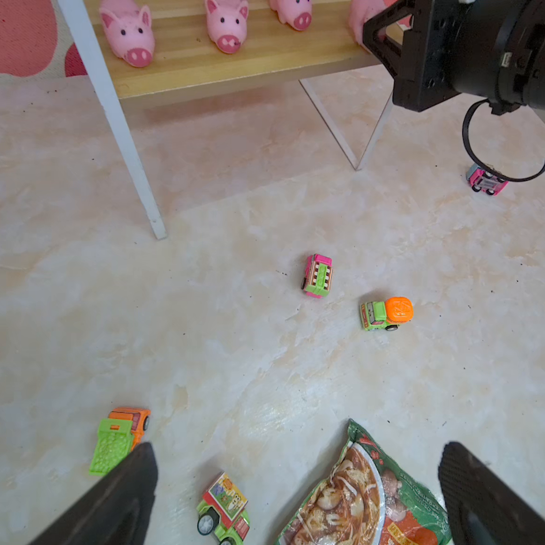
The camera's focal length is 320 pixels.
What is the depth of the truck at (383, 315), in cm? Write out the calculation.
True span ≈ 5.6 cm
Edges: (361, 319), (412, 310)
Span in pixels = √((412 − 361)² + (319 − 310)²) = 52 px
Depth = focal length × true span / span in pixels = 320 × 5.6 / 52 = 34.5 cm
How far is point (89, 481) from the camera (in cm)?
26.2
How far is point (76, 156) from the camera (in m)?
0.38
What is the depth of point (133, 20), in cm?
21.7
